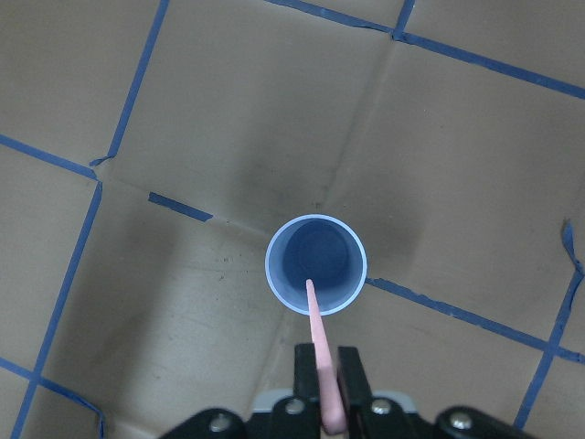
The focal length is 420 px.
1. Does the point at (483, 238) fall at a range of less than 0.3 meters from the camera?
No.
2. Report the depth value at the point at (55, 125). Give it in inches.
18.5 inches.
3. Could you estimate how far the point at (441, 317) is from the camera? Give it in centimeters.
41.6 centimeters.
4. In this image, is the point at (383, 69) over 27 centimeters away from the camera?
Yes.
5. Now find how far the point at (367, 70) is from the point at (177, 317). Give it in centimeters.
32.4 centimeters.
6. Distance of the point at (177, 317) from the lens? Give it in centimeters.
45.2 centimeters.
